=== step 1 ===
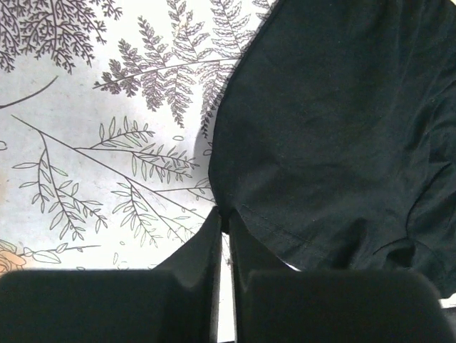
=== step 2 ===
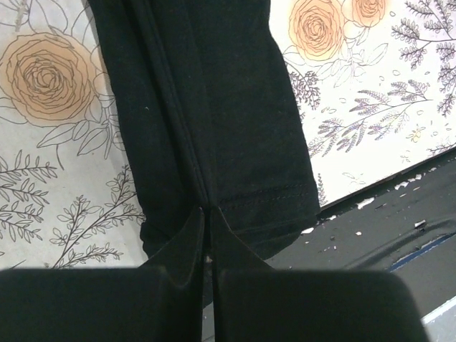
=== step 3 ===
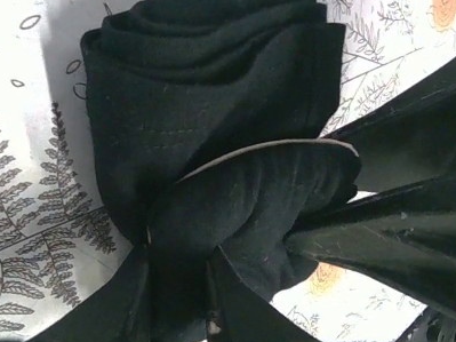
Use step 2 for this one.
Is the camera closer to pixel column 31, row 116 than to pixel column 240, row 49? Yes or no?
Yes
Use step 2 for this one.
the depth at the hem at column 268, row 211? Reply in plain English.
The camera is 0.187 metres from the hem at column 268, row 211.
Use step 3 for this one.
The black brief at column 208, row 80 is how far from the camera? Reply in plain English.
Estimated at 0.137 metres.
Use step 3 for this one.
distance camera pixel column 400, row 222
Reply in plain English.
I'd estimate 0.152 metres.
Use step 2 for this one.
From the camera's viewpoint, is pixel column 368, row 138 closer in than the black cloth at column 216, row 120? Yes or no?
No
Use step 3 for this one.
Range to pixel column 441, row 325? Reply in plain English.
I'd say 0.406 metres.
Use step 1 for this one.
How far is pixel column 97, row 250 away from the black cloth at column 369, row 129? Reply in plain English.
My estimate is 0.165 metres.
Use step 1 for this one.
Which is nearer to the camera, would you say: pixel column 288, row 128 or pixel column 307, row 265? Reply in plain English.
Pixel column 288, row 128.
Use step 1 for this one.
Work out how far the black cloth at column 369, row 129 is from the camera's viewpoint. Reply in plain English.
Estimated at 0.183 metres.
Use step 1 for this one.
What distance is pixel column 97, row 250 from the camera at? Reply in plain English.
I'd say 0.149 metres.
